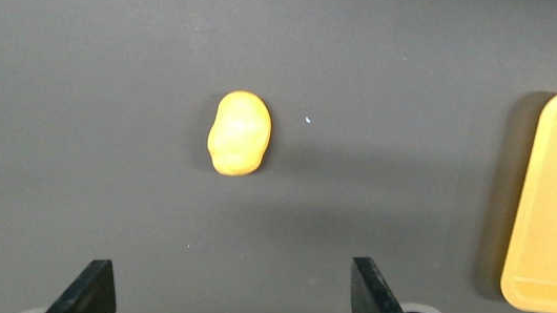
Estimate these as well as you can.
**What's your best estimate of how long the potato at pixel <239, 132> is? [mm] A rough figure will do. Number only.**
93

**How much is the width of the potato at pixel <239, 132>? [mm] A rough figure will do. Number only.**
65

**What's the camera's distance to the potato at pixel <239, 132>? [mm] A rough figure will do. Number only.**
429

